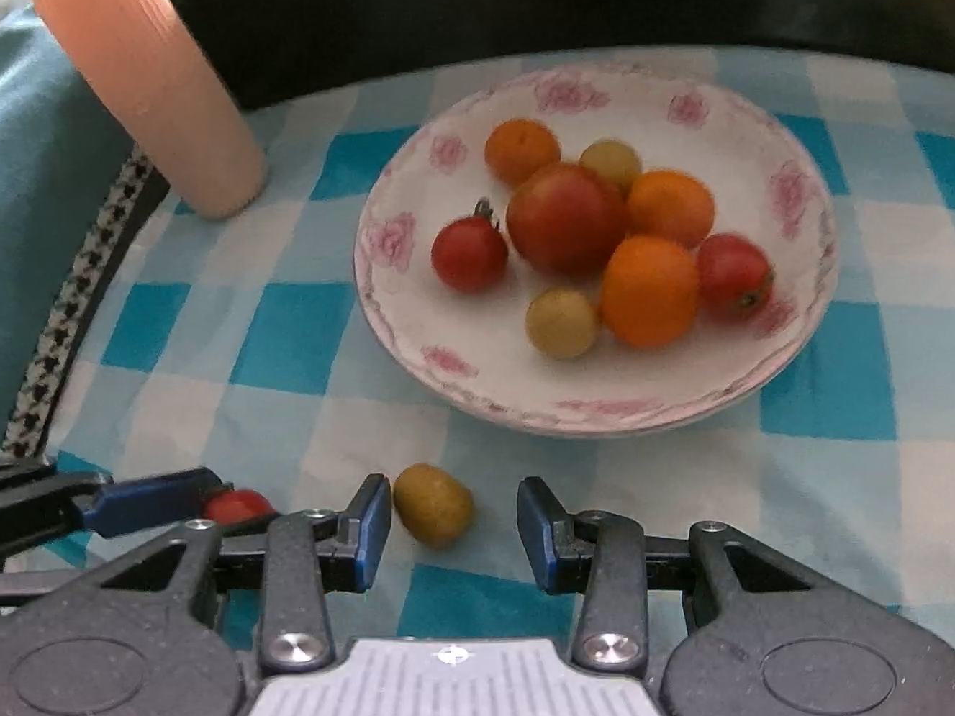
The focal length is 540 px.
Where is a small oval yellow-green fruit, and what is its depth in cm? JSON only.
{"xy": [433, 504], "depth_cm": 13.9}
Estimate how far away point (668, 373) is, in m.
0.166
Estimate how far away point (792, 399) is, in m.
0.159
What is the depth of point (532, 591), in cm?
15.9
